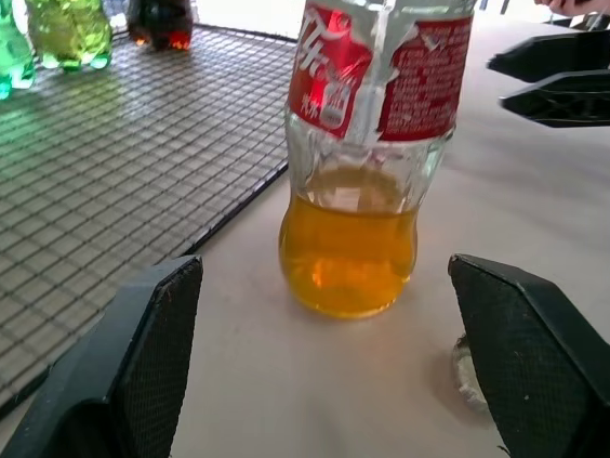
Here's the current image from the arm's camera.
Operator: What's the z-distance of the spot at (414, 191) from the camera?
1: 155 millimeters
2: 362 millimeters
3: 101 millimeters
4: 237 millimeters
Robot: 1
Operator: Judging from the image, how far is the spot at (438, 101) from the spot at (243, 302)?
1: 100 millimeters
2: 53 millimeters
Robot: 1
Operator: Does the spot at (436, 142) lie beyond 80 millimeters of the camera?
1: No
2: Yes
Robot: 2
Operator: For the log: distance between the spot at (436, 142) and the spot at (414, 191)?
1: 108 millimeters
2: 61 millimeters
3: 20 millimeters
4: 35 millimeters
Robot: 3
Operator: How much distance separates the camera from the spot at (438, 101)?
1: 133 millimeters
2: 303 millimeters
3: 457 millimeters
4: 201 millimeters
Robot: 1
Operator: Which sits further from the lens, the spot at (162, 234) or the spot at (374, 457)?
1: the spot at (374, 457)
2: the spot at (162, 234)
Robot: 2
